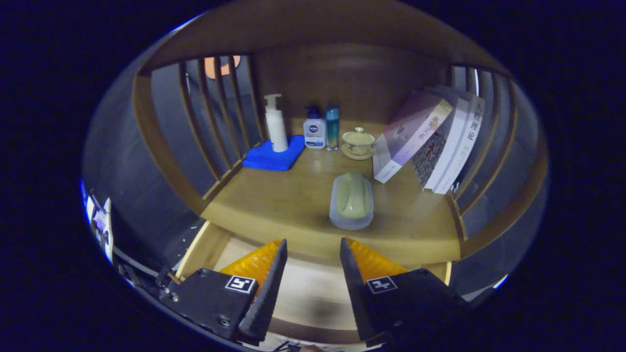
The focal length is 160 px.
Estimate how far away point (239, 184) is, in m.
0.340
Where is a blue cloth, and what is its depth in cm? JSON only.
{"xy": [274, 155], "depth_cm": 38.7}
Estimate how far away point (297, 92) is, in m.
0.364
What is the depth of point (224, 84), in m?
0.261
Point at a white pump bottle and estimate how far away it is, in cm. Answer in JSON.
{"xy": [275, 124], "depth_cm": 37.8}
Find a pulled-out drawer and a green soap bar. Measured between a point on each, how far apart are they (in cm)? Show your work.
Pulled-out drawer: at (203, 249), depth ≈ 24.1 cm
Green soap bar: at (351, 201), depth ≈ 22.8 cm
Gap in the image plane ≈ 33.5 cm
Depth gap = 24.1 - 22.8 = 1.3 cm
Straight-line distance = sqrt(gap in the image plane^2 + depth gap^2) = sqrt(33.5^2 + 1.3^2) = 33.5 cm
